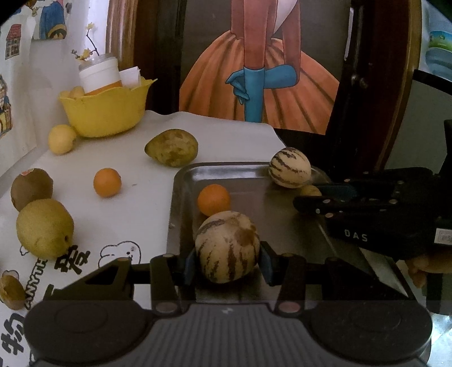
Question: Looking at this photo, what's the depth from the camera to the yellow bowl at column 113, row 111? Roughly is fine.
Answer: about 31 cm

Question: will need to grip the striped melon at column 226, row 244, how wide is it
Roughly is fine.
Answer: about 4 cm

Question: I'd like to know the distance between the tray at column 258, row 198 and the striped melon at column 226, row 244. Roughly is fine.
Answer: about 12 cm

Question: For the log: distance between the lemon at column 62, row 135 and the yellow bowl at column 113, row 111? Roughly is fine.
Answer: about 11 cm

